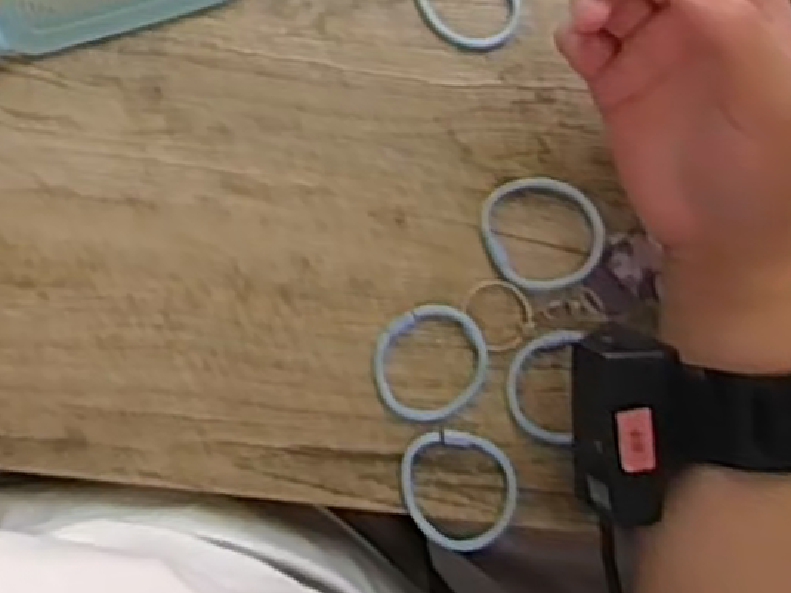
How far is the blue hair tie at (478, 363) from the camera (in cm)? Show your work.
Endpoints: (430, 304), (430, 424)
Physical size ≈ 5.0 cm
Size in the image = 424 - 304 = 120 px
Focal length ≈ 1150 px
Depth = focal length * physical size / size in the image = 1150 * 5.0 / 120 = 47.9 cm
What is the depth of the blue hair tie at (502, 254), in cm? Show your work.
Endpoints: (480, 235), (607, 235)
Physical size ≈ 5.3 cm
Size in the image = 607 - 480 = 127 px
Depth = focal length * physical size / size in the image = 1150 * 5.3 / 127 = 48.0 cm
